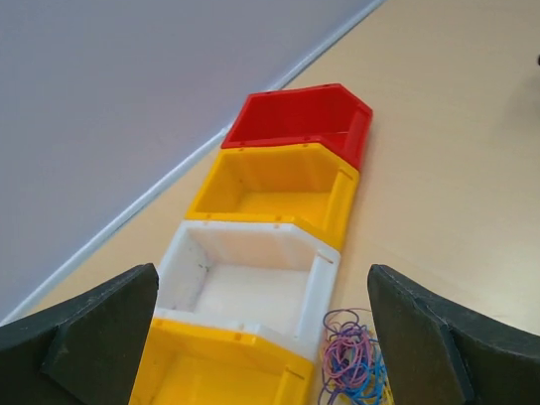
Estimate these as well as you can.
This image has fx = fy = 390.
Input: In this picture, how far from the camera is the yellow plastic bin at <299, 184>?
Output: Roughly 20.2 inches
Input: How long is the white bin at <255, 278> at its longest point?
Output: Roughly 7.2 inches
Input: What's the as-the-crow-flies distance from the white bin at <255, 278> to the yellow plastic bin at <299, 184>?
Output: Roughly 5.5 inches
